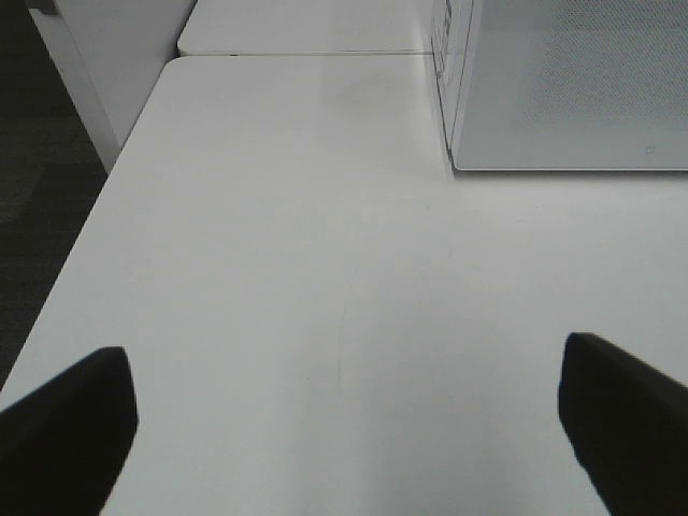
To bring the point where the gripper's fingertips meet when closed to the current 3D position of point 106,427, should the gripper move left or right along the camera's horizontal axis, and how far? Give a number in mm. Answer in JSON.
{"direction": "left", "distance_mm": 47}

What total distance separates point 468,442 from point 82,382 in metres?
0.308

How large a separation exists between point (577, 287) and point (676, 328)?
0.246ft

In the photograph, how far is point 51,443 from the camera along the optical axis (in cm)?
8.9

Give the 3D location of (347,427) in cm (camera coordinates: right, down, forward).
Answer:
(0.4, 13.2, 36.3)

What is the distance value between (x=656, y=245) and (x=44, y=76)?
222.1cm

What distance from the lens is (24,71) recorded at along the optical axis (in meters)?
2.098

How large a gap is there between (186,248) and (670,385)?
0.436 meters

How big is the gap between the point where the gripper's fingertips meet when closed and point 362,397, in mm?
272

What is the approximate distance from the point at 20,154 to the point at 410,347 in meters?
1.765

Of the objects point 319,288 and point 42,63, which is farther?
point 42,63

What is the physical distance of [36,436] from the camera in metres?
0.085

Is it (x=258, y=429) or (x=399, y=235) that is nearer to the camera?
(x=258, y=429)

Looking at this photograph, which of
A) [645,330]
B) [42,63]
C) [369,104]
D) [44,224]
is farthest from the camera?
[42,63]

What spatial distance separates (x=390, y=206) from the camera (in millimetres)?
511

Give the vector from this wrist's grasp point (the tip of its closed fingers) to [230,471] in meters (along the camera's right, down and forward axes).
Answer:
(-0.072, 0.121, 0.225)

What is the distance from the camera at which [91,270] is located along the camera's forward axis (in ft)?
1.524

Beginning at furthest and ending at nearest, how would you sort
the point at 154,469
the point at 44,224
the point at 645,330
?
the point at 44,224 > the point at 645,330 > the point at 154,469

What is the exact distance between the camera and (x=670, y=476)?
84 mm

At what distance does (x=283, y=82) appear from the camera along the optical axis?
2.186ft

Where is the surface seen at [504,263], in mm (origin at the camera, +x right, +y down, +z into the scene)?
(141, 25, 461)

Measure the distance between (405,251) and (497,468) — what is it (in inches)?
7.55

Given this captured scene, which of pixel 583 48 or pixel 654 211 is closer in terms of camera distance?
pixel 583 48

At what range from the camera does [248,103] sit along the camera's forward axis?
63.5 centimetres

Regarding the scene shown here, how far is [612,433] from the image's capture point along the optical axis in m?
0.101

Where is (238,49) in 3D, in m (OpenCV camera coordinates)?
(-0.141, -0.250, 0.721)

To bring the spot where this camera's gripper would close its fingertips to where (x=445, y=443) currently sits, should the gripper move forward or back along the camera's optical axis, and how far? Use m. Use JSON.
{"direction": "forward", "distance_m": 0.234}
